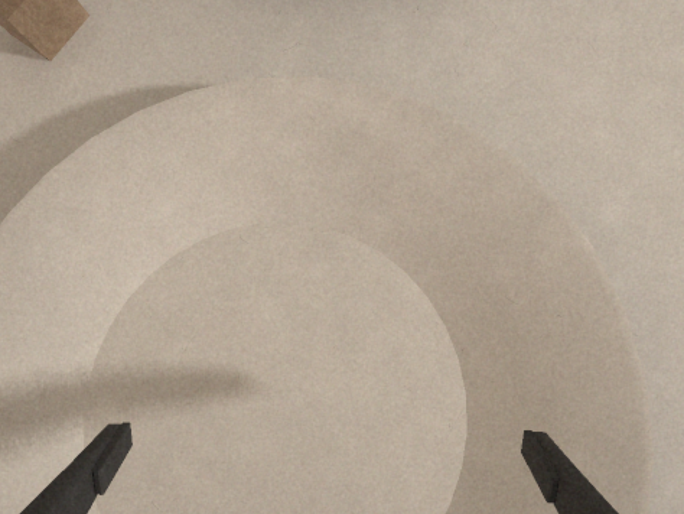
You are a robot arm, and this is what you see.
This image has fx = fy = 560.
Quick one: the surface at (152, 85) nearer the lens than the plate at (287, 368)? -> no
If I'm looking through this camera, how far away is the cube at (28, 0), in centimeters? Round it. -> about 22 centimeters
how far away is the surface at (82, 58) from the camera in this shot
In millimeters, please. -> about 236 millimeters
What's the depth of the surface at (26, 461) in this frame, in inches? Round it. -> about 7 inches
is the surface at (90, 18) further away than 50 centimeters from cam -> no
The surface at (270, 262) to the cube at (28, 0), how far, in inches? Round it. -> about 5 inches
